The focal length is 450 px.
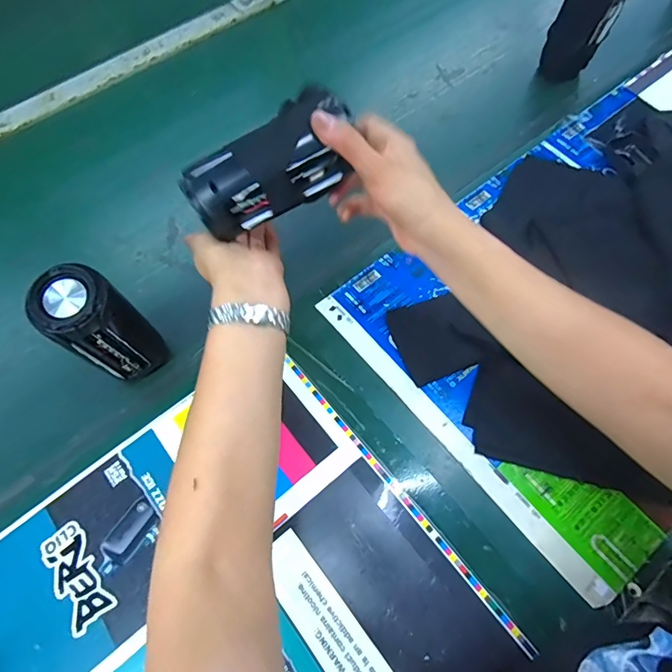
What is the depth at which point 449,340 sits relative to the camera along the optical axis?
462 mm

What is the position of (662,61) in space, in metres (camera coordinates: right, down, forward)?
(0.464, -0.391, 0.633)

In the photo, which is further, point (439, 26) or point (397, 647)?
point (439, 26)

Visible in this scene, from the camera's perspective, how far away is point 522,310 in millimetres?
345

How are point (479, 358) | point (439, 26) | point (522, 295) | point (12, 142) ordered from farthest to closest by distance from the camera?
point (439, 26) > point (12, 142) > point (479, 358) > point (522, 295)

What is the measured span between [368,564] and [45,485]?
309 mm

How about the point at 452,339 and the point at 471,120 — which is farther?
the point at 471,120

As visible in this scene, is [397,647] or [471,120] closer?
[397,647]

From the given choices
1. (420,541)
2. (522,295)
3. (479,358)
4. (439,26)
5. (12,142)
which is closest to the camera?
(522,295)

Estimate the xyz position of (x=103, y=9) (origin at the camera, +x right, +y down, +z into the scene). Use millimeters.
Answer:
(-487, -682, 931)

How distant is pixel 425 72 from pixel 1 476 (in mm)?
722

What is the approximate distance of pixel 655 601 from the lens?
2.791ft

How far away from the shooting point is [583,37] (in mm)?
582

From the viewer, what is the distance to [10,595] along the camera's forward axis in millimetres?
375

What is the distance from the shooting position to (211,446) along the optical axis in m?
0.297

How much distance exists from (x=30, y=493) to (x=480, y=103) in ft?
2.335

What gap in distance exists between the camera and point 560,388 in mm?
359

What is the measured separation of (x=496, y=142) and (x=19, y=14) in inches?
38.01

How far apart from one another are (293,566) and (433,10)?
32.05 inches

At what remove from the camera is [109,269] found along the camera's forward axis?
1.719ft

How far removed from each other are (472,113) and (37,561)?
2.337 ft

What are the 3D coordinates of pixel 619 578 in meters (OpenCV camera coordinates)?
(0.232, 0.198, 0.364)

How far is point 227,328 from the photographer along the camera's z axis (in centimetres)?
33.4
